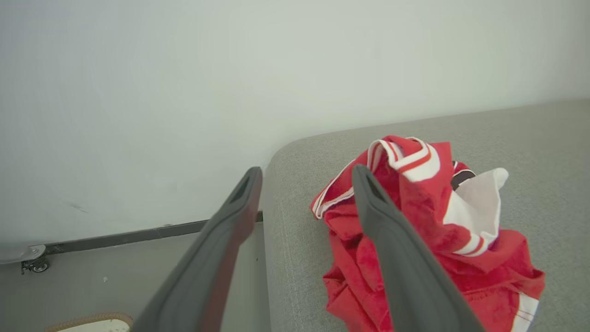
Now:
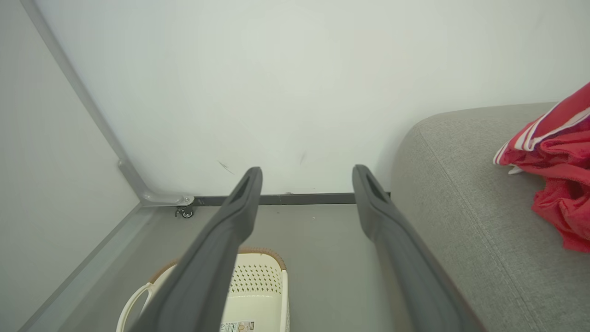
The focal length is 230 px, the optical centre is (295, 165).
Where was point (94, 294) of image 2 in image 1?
out of view
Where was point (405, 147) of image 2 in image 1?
[265, 178]
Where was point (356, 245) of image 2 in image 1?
[241, 274]
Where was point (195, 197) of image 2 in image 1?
[48, 245]
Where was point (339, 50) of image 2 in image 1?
[183, 75]
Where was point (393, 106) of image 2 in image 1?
[257, 132]
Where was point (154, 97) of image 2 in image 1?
out of view
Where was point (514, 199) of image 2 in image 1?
[324, 255]
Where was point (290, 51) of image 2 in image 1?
[123, 74]
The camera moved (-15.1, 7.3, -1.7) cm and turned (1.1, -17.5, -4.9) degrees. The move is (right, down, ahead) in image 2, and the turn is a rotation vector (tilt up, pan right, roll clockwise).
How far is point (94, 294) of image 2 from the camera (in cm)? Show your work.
Same point in image 1: out of view, so can't triangulate
Estimated depth ~ 63.0 cm
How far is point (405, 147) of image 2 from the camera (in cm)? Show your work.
Same point in image 1: (265, 178)
Lens distortion: small
Corrected for the turn = (265, 178) rotated by (-1.1, 17.5, 4.9) degrees = (335, 183)
Shift in x = 335 - 405 = -70 px
Pixels from centre = 335 - 295 = 40 px
Depth = (focal length * move right - pixels from centre * move ahead) / shift = (230 * (-15.1) - 40 * (-1.7)) / (-70) = (-3473 - (-68)) / (-70) = -3405 / (-70) = 48.6 cm
